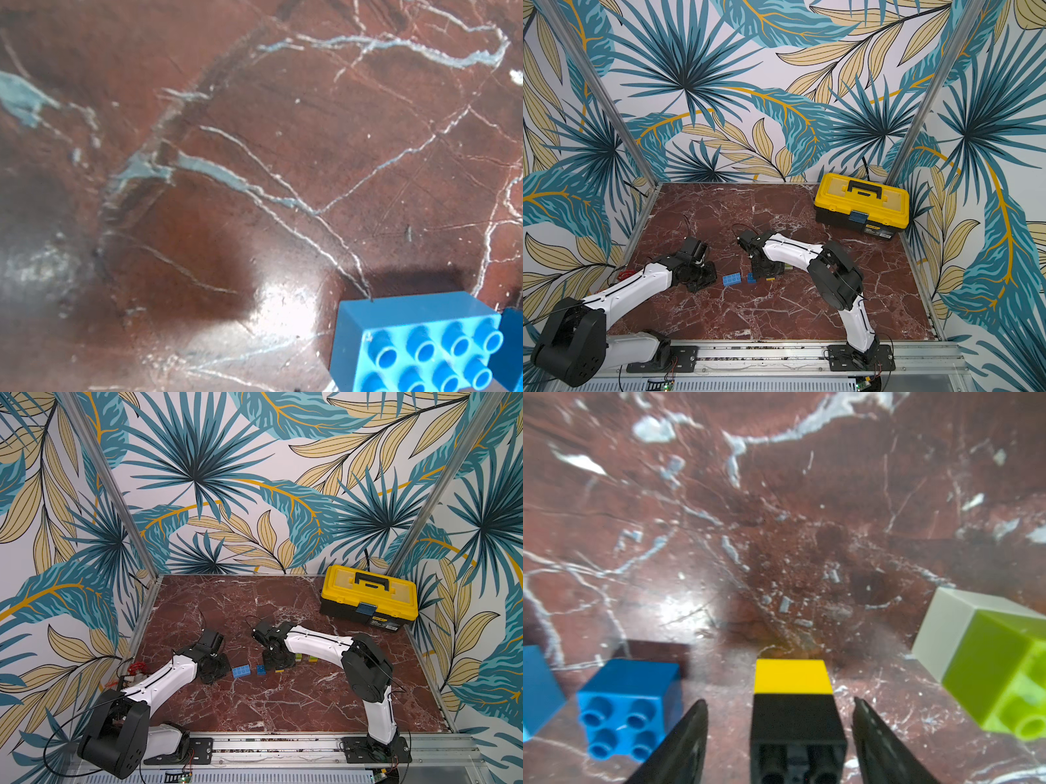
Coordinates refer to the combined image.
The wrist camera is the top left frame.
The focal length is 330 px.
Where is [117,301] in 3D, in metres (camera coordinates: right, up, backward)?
(-0.044, -0.031, -0.103)

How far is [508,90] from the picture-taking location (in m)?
0.120

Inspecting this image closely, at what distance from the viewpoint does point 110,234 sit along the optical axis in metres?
0.099

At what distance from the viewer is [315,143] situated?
0.107 meters

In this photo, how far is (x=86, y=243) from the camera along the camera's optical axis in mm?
98

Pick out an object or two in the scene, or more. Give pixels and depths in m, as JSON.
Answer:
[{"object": "long light-blue brick", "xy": [418, 352], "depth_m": 0.106}]

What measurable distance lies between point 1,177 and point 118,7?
5.0cm

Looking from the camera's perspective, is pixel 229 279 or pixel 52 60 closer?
pixel 52 60

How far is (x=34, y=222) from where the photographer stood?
0.094m

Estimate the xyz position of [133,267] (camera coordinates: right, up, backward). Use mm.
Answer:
(-38, -21, -102)

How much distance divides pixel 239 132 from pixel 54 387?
94mm

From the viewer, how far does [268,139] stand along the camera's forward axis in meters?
0.103

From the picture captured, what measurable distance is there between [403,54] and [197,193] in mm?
79

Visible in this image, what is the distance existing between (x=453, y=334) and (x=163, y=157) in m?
0.115

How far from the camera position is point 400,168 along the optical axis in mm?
116

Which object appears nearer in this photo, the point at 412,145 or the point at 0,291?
the point at 0,291

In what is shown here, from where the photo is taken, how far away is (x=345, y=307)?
11.9 centimetres
